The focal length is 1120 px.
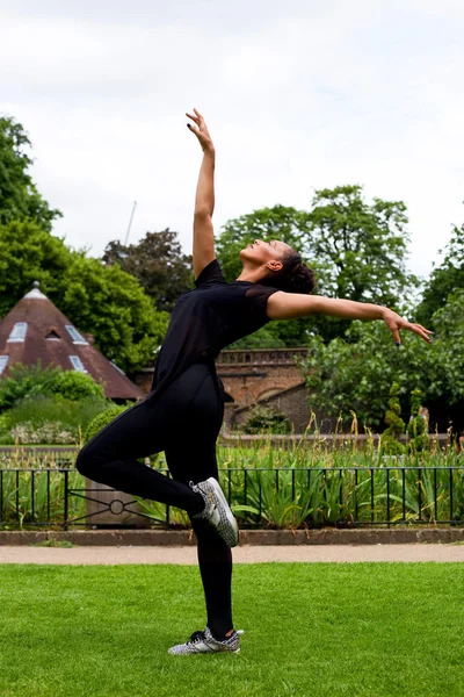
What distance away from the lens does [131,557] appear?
9539mm

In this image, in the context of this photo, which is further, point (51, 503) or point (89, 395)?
point (89, 395)

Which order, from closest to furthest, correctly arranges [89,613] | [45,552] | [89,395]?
[89,613] < [45,552] < [89,395]

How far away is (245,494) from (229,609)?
5650 millimetres

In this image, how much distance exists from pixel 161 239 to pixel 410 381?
108 feet

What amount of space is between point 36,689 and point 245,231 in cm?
5552

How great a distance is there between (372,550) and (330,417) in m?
21.3

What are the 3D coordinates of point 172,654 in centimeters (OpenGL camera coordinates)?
(-28, -141, -518)

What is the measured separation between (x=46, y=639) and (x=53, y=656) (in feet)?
1.44

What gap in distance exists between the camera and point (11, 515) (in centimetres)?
1142

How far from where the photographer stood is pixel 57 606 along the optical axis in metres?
6.57

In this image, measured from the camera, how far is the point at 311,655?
5207mm

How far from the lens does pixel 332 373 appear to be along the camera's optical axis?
1176 inches

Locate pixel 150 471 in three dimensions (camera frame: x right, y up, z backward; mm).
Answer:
(-358, -536, -4906)

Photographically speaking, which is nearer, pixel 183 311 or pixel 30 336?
pixel 183 311

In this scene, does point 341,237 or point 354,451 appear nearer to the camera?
point 354,451

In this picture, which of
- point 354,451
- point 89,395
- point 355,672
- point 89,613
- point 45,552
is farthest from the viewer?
point 89,395

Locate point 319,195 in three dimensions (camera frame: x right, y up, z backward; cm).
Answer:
(460, 802, -5884)

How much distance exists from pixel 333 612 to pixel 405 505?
499 centimetres

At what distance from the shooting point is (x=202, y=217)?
211 inches

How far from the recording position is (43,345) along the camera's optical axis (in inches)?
1433

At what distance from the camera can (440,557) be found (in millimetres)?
9281

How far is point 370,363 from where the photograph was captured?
92.6ft
